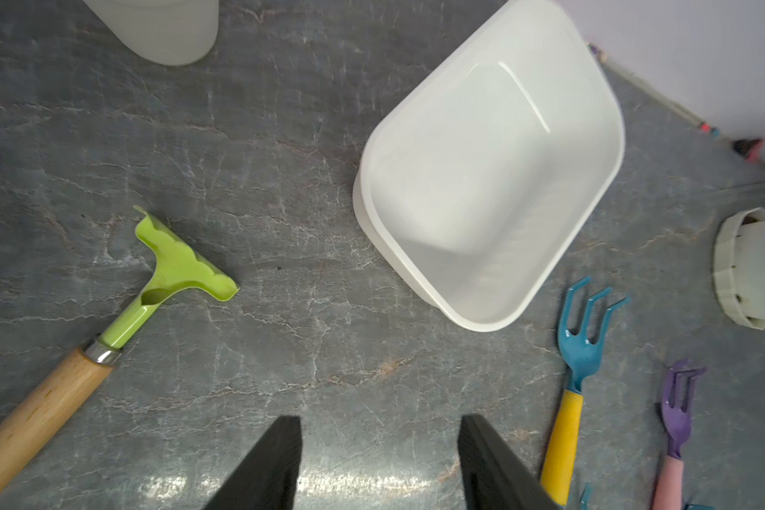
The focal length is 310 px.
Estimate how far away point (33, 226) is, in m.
0.185
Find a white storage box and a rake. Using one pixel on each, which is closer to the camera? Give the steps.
White storage box: pixel (492, 179), depth ≈ 30.4 cm
Rake: pixel (162, 281), depth ≈ 20.0 cm
Compare the depths: 20.0 < 30.4
Answer: rake
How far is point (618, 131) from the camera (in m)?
0.274
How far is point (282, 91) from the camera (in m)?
0.236
